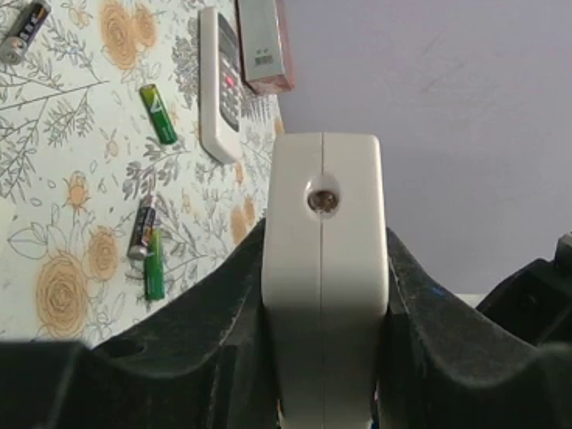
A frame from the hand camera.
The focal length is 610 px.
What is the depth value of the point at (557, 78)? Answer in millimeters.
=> 715 mm or so.
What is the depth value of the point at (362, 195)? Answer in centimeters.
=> 10.4 cm from the camera.
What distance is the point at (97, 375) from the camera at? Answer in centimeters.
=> Estimated at 4.2 cm.
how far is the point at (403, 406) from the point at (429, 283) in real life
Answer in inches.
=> roughly 0.9 in
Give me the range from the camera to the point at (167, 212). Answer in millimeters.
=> Around 425 mm.
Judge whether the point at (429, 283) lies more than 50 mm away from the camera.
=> yes
